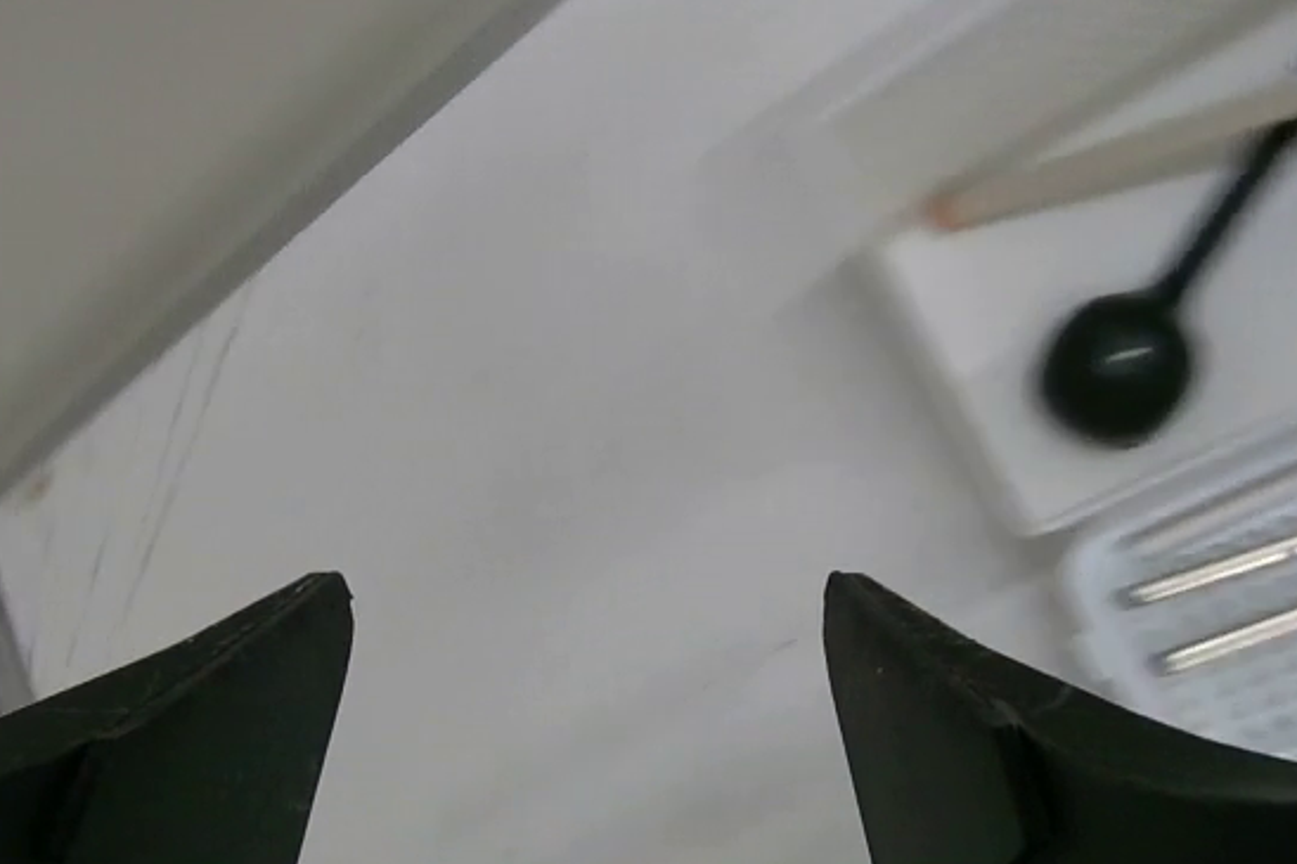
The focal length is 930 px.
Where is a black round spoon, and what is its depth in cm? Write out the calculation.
Location: (1120, 360)
Endpoints: (1080, 431), (1257, 135)
Span in pixels = √((1257 − 1080)² + (431 − 135)²) = 345 px
Actual span ≈ 10.3 cm
Distance from the camera = focal length × actual span / span in pixels = 930 × 10.3 / 345 = 27.8 cm
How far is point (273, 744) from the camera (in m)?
0.117
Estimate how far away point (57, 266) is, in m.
0.426
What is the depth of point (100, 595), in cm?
49.3
